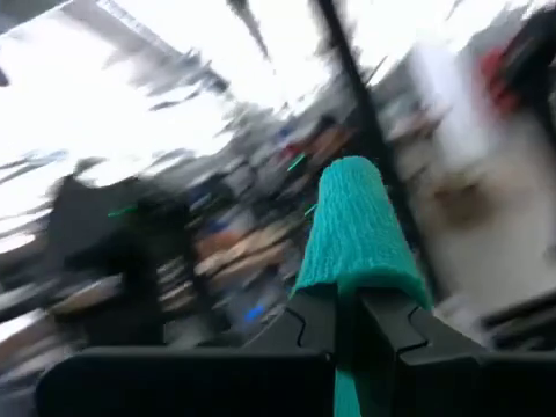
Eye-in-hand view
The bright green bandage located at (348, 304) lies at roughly 9 cm from the camera.
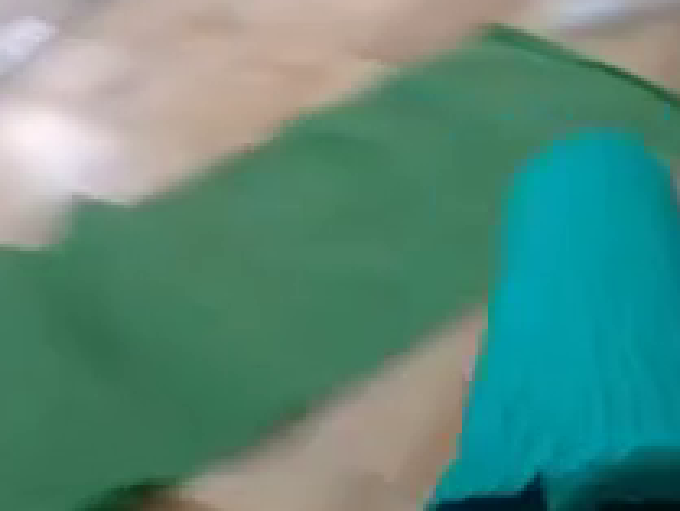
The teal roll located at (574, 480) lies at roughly 8 cm from the camera.
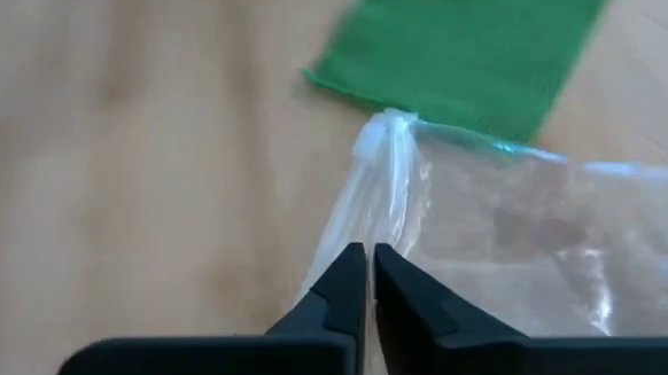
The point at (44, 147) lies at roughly 21 cm from the camera.
